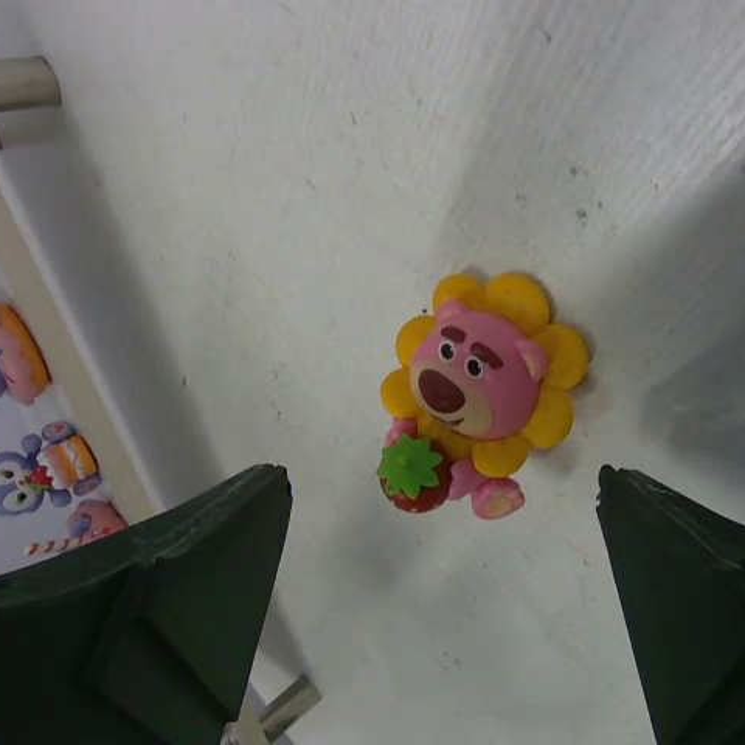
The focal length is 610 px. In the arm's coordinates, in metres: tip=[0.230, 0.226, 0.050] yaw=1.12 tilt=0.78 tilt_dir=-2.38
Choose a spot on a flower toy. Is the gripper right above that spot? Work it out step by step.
Flower toy: pixel (477, 395)
Where the gripper would land: (470, 423)
Offset right in the picture ~ 0.001 m
Offset up in the picture ~ 0.008 m
Picture right, in the arm's axes = (cos(yaw), sin(yaw)) = (cos(1.12), sin(1.12)) = (0.436, 0.900)
Picture up, in the arm's axes = (-sin(yaw), cos(yaw)) = (-0.900, 0.436)
Move = offset right * picture right + offset up * picture up = 0.001 * (0.436, 0.900) + 0.008 * (-0.900, 0.436) = (-0.007, 0.004) m
New position = tip + move = (0.230, 0.226) + (-0.007, 0.004) = (0.223, 0.230) m
Length of the move = sqrt((-0.007)**2 + 0.004**2) = 0.008 m
Lined up (within 0.02 m)? 0.008 < 0.02, so yes
